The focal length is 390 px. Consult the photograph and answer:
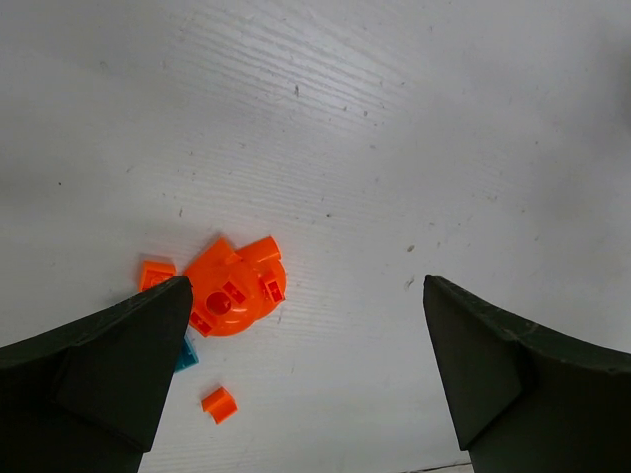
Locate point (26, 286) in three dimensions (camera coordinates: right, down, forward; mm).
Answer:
(-137, 24, 184)

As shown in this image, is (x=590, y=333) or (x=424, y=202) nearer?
(x=424, y=202)

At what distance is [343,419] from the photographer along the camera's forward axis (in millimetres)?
299

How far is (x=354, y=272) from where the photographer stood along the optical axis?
0.847ft

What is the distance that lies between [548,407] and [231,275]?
16.0 cm

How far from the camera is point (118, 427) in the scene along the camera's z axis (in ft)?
0.322

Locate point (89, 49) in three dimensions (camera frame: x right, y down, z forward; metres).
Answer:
(-0.095, -0.079, 0.166)

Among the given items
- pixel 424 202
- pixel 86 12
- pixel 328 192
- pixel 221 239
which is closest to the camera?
pixel 86 12

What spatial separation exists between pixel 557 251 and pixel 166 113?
0.330 metres

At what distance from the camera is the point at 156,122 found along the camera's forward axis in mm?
184

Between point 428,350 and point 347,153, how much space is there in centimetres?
17.8

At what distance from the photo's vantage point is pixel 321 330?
0.862 feet

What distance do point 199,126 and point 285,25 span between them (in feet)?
0.215

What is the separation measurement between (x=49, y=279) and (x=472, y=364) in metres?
0.190

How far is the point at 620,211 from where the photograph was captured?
359 millimetres

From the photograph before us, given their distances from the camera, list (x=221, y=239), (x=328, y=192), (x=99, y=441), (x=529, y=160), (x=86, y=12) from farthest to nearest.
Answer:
1. (x=529, y=160)
2. (x=328, y=192)
3. (x=221, y=239)
4. (x=86, y=12)
5. (x=99, y=441)

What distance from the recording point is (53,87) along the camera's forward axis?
0.165 meters

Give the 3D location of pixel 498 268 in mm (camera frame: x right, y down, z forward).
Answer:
(149, 26, 315)

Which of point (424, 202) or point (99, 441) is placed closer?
point (99, 441)

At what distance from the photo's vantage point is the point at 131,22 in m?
0.168

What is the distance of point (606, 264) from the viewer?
377mm

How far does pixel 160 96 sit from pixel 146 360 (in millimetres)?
124

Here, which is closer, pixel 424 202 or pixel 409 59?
pixel 409 59
